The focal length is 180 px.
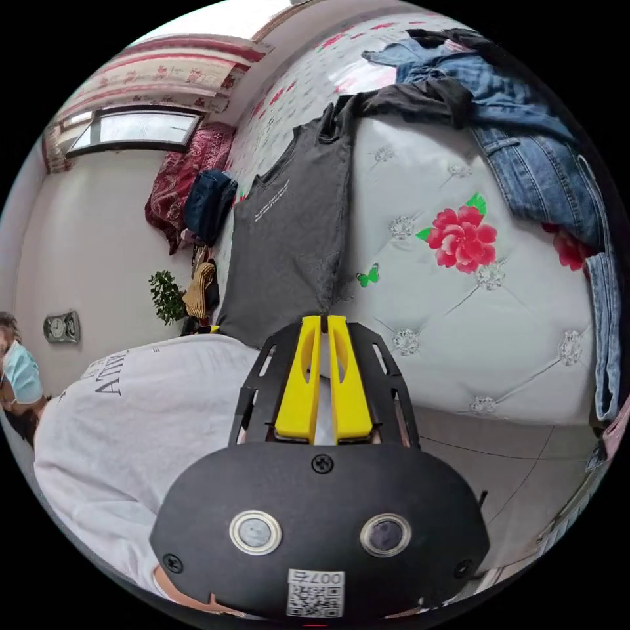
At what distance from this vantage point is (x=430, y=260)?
0.180 m

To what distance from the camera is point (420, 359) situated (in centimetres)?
19.0

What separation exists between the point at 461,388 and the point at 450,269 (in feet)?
0.423

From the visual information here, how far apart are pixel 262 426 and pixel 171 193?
182.3 centimetres

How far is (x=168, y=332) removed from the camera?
145.4 centimetres

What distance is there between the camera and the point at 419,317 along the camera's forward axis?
19.1 centimetres

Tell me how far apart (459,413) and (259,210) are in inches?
25.45

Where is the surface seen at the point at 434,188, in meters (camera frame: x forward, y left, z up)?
(0.162, -0.146, 0.164)

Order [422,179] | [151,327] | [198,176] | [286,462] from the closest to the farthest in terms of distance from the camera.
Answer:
[286,462]
[422,179]
[198,176]
[151,327]

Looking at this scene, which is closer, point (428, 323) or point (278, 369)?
point (278, 369)

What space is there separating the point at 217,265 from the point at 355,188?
37.28 inches

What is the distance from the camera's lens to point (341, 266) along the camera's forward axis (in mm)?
274

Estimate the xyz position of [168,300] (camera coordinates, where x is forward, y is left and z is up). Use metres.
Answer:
(1.146, 1.124, 0.171)

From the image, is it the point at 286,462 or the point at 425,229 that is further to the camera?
the point at 425,229

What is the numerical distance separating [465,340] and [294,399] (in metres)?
0.184

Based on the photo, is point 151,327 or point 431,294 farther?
point 151,327

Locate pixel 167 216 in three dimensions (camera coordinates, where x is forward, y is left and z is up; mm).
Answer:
(1082, 1228, 880)

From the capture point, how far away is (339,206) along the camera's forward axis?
0.846 feet

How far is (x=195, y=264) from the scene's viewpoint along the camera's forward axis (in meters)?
1.293

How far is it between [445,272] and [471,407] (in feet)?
0.500

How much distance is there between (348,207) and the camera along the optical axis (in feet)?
0.855

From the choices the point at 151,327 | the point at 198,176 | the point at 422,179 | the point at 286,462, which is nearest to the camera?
the point at 286,462

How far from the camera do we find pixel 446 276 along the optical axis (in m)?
0.167
